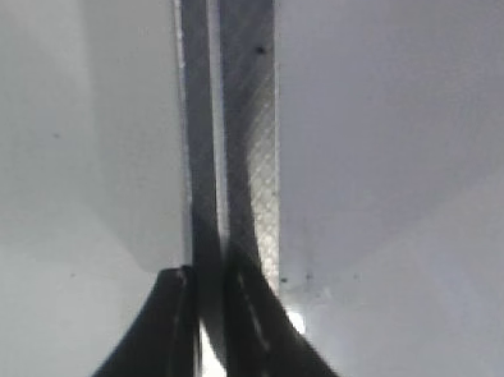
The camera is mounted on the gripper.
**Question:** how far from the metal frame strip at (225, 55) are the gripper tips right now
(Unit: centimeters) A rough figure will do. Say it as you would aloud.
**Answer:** Five centimetres.

